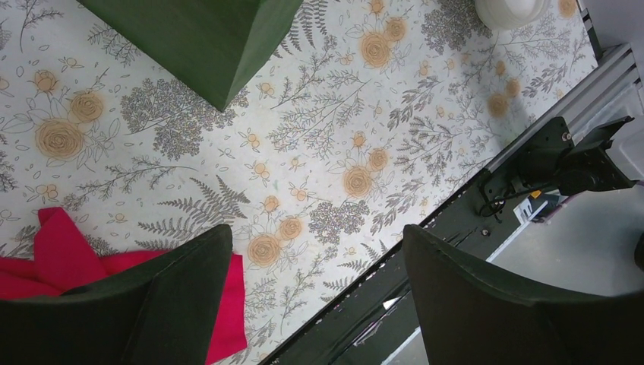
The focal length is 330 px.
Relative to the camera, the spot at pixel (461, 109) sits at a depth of 47.5 centimetres.
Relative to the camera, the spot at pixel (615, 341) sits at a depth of 4.6 centimetres.
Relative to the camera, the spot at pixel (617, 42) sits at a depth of 59.3 centimetres.
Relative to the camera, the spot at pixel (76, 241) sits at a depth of 31.8 centimetres.
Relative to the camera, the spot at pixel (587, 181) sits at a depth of 40.3 centimetres.
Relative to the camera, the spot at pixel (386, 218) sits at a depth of 45.0 centimetres.
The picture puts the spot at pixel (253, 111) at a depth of 37.7 centimetres.
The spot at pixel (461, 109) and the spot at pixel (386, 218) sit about 19.7 centimetres from each other.
